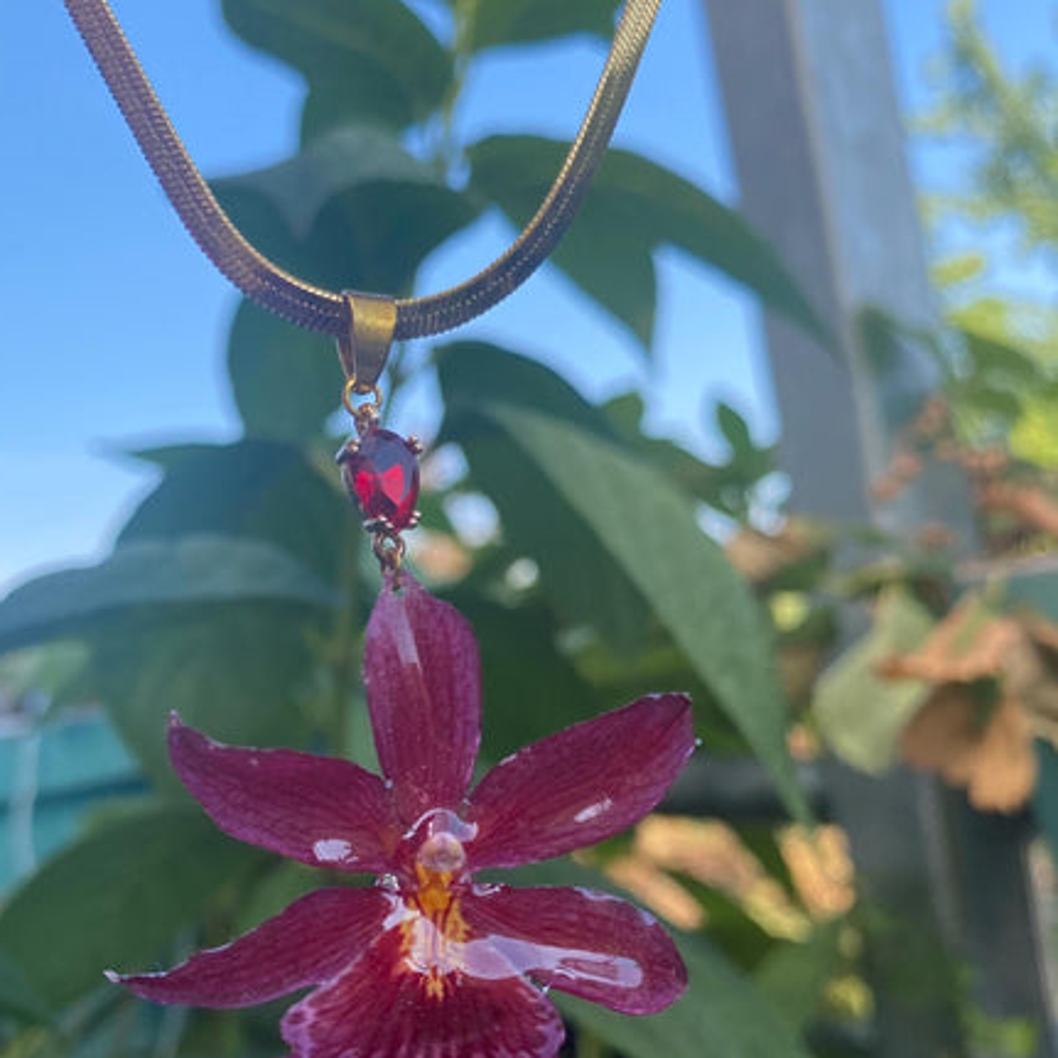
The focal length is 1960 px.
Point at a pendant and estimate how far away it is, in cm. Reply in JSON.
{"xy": [374, 445], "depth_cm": 17.9}
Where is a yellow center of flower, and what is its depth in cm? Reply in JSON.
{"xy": [438, 902], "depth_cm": 16.1}
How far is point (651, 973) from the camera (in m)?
0.157
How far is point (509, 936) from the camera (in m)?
0.160
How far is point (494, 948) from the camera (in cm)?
15.9
